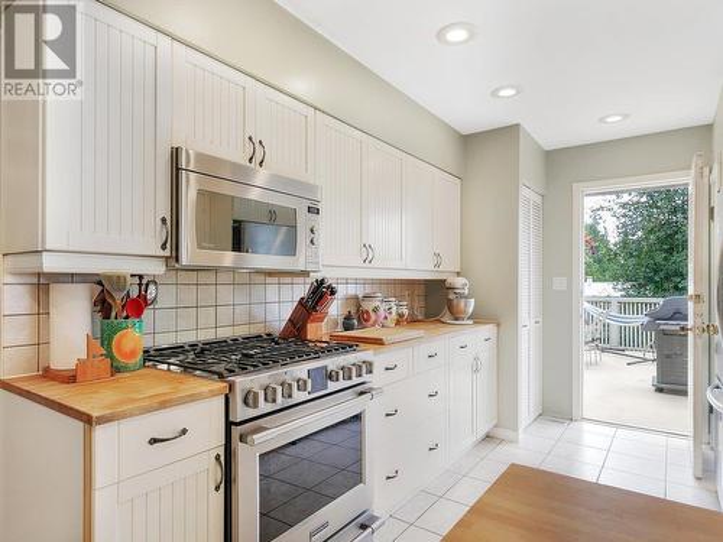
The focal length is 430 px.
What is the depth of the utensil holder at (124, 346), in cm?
153.5
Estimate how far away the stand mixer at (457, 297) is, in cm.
346.6
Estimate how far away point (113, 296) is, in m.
1.53
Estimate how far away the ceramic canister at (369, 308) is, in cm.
298.2
